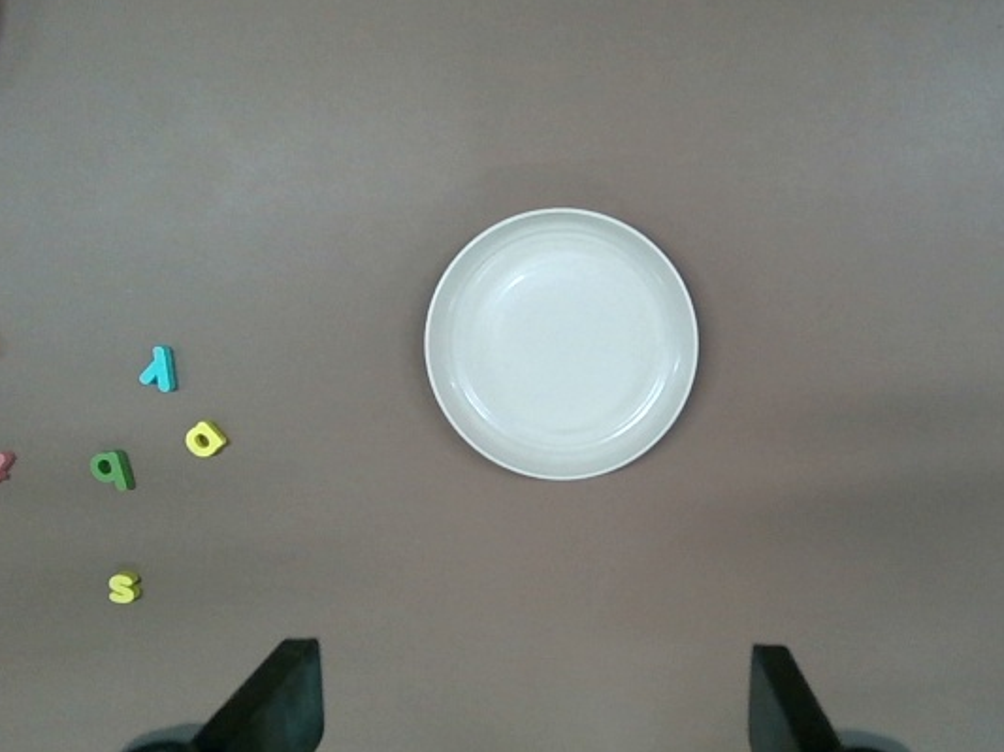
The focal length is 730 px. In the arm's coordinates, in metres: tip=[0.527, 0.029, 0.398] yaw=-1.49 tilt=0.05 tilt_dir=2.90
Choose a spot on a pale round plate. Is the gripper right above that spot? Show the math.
Pale round plate: pixel (562, 334)
Going straight down, the gripper lands at: (579, 388)
Offset right in the image ≈ -0.012 m
Offset up in the image ≈ 0.041 m
Image right, in the arm's axes = (cos(yaw), sin(yaw)) = (cos(-1.49), sin(-1.49)) = (0.081, -0.997)
Image up, in the arm's axes = (-sin(yaw), cos(yaw)) = (0.997, 0.081)
Move = offset right * image right + offset up * image up = -0.012 * (0.081, -0.997) + 0.041 * (0.997, 0.081) = (0.040, 0.015) m
Goal = tip + move = (0.527, 0.029) + (0.040, 0.015) = (0.567, 0.044) m
Length of the move = sqrt(0.040^2 + 0.015^2) = 0.043 m
Lined up (within 0.02 m)? 0.043 >= 0.02, so no
